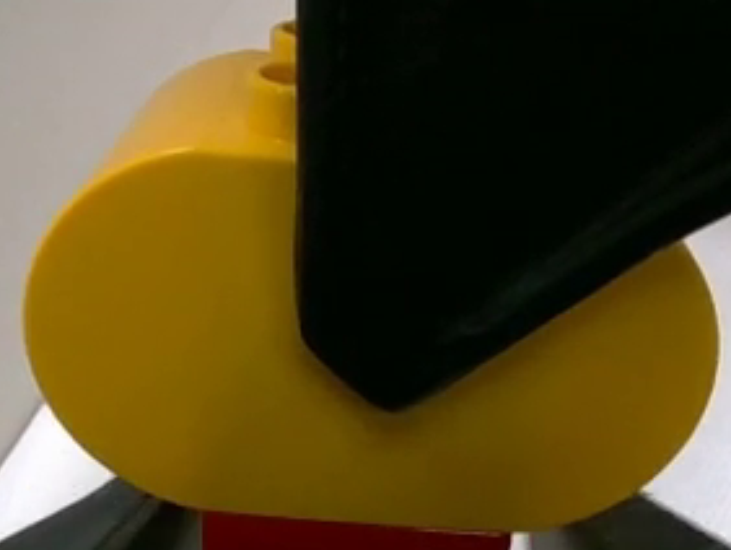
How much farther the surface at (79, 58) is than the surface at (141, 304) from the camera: 0.415 metres.
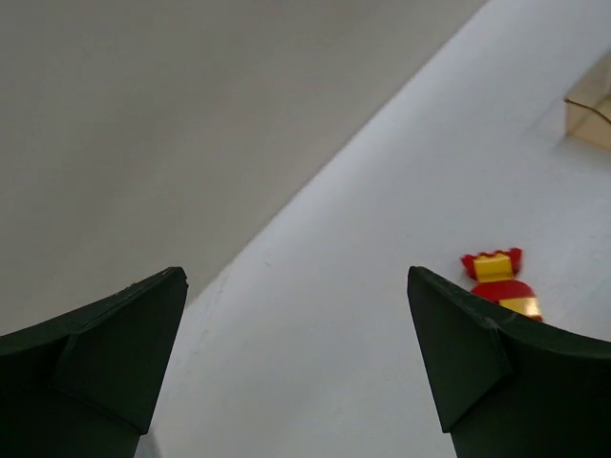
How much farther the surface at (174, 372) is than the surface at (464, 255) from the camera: 0.129 metres.
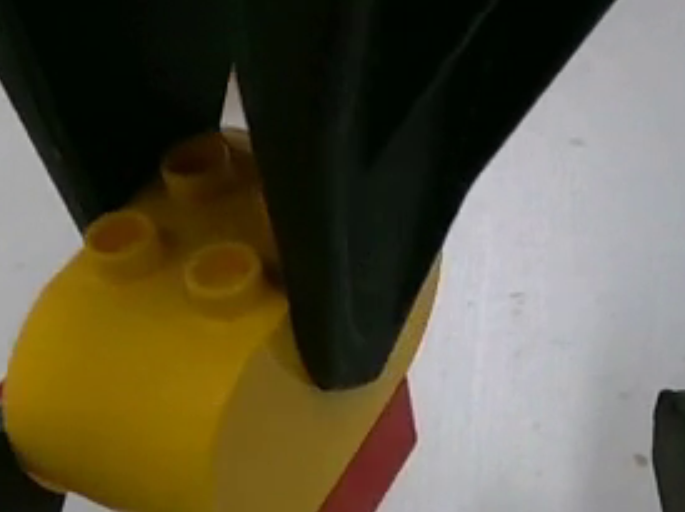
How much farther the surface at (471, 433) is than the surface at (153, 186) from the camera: 0.232 metres.
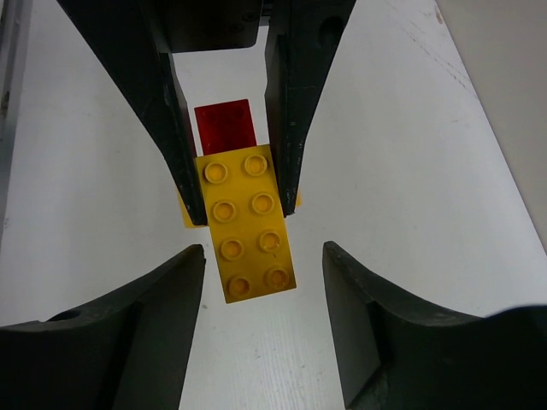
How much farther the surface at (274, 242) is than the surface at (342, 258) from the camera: 0.024 metres.
